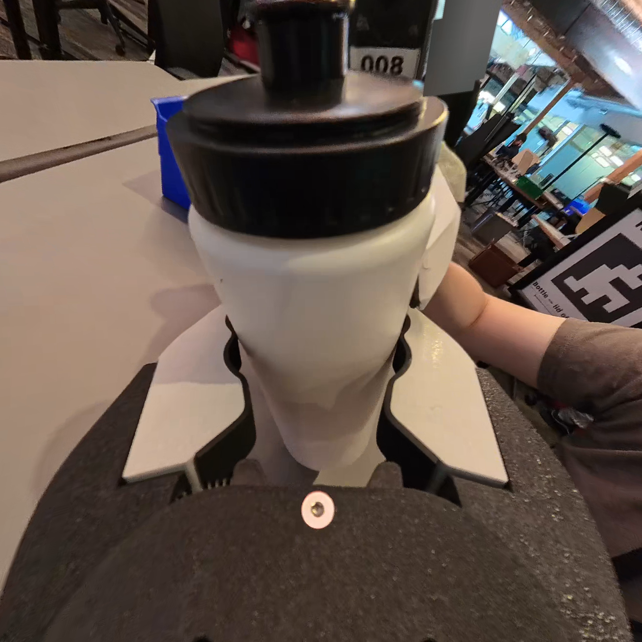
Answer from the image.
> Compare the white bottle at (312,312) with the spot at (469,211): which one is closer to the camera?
white bottle at (312,312)
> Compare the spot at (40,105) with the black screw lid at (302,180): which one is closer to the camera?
black screw lid at (302,180)
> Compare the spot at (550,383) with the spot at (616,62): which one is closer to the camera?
spot at (550,383)
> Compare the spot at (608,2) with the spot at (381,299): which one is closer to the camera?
spot at (381,299)
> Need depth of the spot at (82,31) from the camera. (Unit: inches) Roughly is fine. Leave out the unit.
78
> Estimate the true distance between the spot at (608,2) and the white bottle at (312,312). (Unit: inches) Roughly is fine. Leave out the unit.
258
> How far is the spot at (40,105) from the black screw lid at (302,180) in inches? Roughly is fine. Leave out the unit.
20
